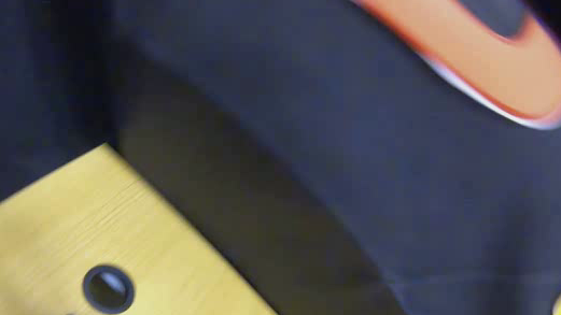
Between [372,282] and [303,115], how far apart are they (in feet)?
0.611

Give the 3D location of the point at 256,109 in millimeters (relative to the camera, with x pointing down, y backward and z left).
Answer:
(-44, -280, 17)

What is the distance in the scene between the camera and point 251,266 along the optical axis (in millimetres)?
393

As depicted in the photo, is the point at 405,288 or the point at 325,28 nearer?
the point at 325,28

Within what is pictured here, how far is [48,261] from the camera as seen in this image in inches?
9.63

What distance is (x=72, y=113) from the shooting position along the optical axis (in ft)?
1.319

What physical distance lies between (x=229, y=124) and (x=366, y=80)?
12.4 cm

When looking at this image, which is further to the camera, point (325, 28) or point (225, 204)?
point (225, 204)

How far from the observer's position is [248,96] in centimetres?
27.8

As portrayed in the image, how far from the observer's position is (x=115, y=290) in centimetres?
27.4

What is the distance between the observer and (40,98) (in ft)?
1.253

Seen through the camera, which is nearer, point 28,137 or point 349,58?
point 349,58

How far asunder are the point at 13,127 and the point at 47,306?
1.106 ft

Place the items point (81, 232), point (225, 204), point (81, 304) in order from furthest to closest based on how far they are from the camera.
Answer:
point (225, 204), point (81, 232), point (81, 304)

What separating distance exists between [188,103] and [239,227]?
15.9 cm

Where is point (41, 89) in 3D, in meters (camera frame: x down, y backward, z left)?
(-0.122, -0.372, 0.294)

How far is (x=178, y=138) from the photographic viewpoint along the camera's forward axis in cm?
33.3

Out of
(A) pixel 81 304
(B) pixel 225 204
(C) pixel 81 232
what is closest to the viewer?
(A) pixel 81 304

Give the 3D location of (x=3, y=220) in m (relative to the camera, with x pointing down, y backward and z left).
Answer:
(0.057, -0.239, 0.254)

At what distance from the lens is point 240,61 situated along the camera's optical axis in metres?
0.267

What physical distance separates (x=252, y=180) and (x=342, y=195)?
3.38 inches

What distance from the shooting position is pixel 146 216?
1.222 ft

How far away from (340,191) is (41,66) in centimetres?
36.9
